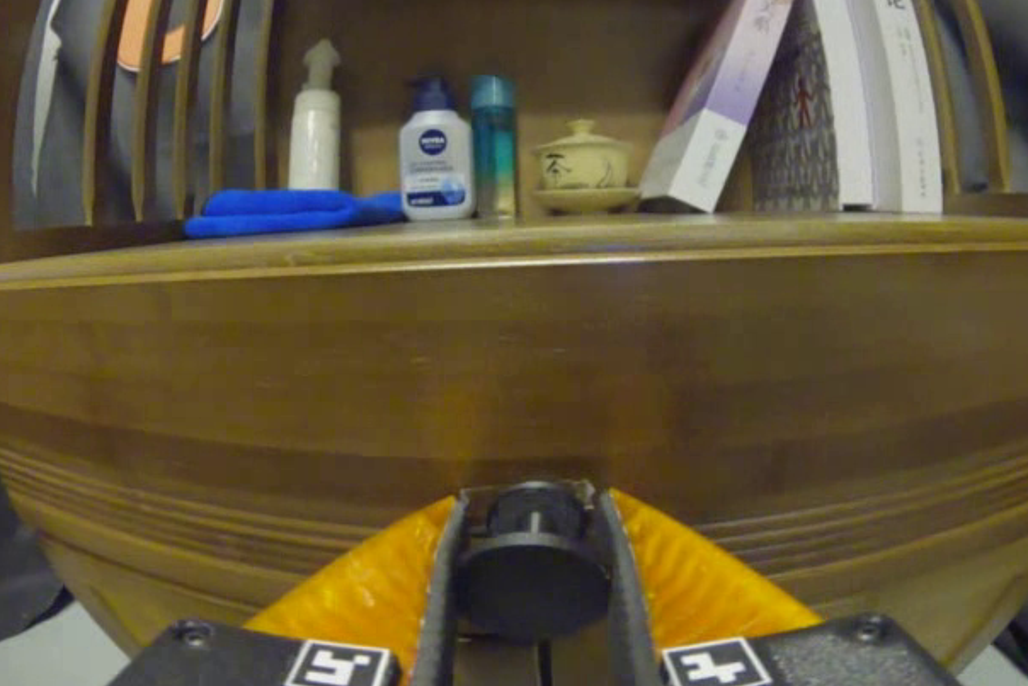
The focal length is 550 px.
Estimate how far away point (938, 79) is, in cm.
27.0
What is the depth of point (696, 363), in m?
0.135
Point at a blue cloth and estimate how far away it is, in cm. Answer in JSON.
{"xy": [242, 213], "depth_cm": 34.3}
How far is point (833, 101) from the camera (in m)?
0.315
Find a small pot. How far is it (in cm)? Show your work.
Location: (582, 162)
Endpoints: (537, 155), (628, 153)
Size in pixels = √((628 − 537)² + (155 − 153)²) = 91 px
True size ≈ 7.0 cm
Distance from the camera = focal length × true size ÷ size in pixels = 550 × 7.0 ÷ 91 = 42.3 cm
